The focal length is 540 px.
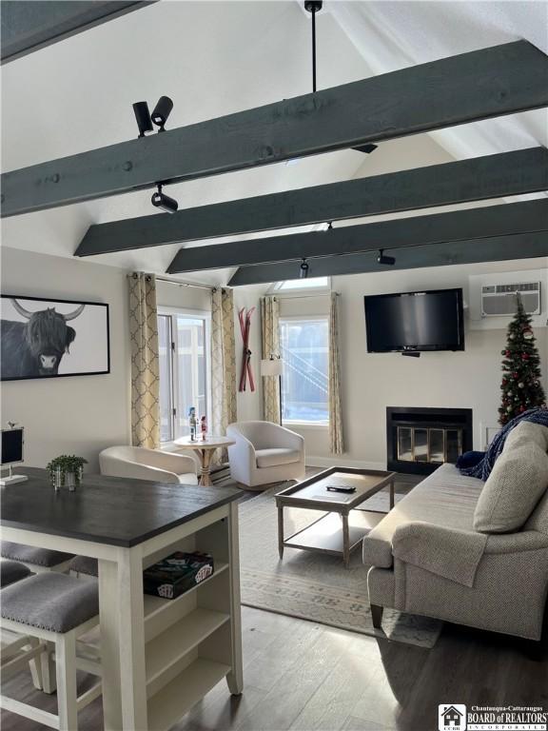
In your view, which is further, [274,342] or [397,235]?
[274,342]

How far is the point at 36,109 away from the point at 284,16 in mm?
2022

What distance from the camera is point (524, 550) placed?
273 centimetres

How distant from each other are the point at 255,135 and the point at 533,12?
3.88 feet

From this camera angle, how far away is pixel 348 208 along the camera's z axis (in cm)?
352

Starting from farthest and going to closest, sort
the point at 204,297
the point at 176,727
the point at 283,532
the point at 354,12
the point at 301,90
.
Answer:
1. the point at 204,297
2. the point at 301,90
3. the point at 283,532
4. the point at 354,12
5. the point at 176,727

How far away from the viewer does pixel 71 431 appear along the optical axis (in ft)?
15.9

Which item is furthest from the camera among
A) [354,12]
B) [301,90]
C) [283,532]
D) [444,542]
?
[301,90]

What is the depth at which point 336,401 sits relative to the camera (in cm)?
723

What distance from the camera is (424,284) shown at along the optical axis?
6.75m

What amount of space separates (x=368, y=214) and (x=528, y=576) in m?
2.24

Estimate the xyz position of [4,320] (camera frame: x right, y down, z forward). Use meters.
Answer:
(-2.08, -0.35, 4.19)

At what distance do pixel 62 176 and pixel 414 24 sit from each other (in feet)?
6.48

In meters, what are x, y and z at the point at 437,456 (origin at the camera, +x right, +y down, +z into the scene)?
(2.02, 1.12, 6.72)

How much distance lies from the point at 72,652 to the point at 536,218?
12.8ft

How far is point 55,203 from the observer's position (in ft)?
10.1

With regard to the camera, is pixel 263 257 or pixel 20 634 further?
pixel 263 257

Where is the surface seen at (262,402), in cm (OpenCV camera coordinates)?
(-17, 53, 789)

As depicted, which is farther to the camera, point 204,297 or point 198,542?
point 204,297

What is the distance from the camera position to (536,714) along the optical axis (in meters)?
2.30

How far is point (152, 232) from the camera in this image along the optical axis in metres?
4.39

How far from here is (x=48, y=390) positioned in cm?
462

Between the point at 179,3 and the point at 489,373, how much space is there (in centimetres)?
495
